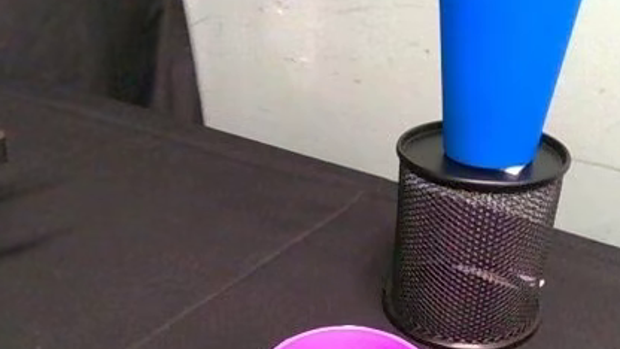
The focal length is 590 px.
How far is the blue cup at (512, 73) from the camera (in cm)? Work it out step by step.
Actual span ≈ 5.1 cm
Edge pixels: (441, 73), (559, 73)
Span in the image = 559 - 441 = 118 px
Depth = focal length · actual span / span in the image = 590 · 5.1 / 118 = 25.5 cm
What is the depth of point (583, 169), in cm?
66.3
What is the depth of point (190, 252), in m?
0.400
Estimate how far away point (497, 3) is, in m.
0.237
